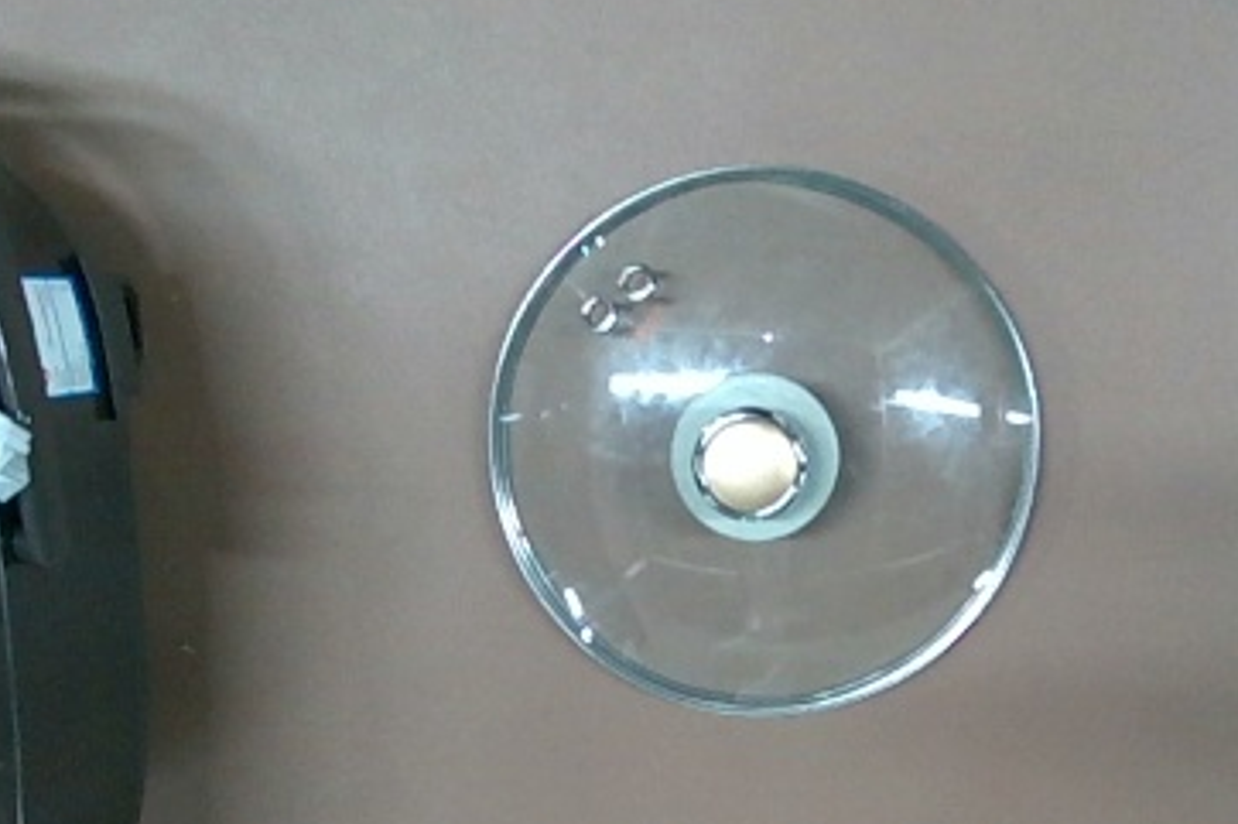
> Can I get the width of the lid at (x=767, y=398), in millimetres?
approx. 242 mm
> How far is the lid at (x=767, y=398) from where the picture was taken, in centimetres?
approx. 54.0 cm
